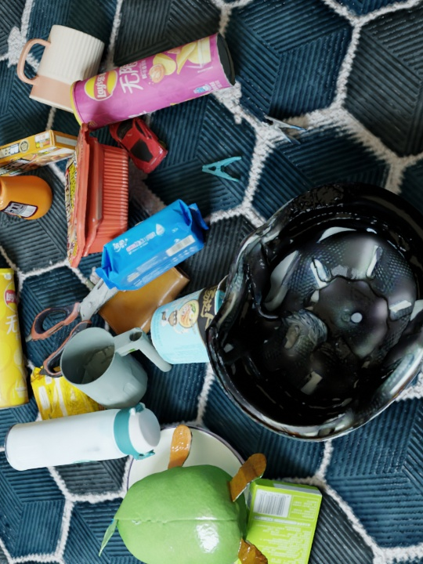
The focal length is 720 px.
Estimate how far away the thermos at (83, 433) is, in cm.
98.2
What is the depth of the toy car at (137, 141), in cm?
99.9
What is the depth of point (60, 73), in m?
0.978
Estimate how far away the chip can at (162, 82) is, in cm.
94.4
